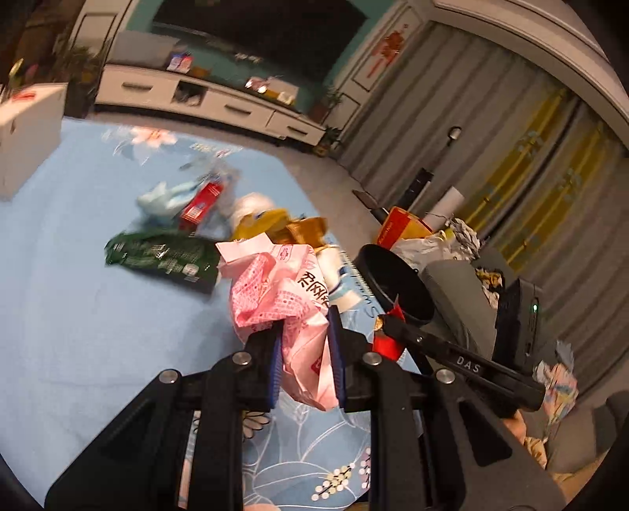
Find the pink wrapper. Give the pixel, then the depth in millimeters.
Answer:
(289,298), 107 millimeters

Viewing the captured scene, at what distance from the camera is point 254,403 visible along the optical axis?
0.062m

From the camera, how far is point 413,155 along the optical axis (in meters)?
2.066

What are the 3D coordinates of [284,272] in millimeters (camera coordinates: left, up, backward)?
(10, -10, -125)

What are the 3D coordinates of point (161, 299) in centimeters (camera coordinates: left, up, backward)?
(14.7, -4.8, -21.5)

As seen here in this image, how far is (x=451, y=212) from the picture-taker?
5.473 feet

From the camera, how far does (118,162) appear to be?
0.302m

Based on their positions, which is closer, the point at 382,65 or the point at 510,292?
the point at 510,292

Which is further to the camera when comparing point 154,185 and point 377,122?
point 377,122

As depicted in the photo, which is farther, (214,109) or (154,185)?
(214,109)

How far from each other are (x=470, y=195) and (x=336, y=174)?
53.07 inches

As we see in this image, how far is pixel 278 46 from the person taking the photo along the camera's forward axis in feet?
4.800

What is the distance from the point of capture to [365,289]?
1.372 feet

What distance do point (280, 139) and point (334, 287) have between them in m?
2.059

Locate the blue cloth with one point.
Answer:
[79, 314]

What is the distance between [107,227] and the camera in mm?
224

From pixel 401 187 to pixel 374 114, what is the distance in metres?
0.963

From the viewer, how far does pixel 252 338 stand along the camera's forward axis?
0.091 metres

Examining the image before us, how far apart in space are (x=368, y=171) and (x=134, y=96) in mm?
2356
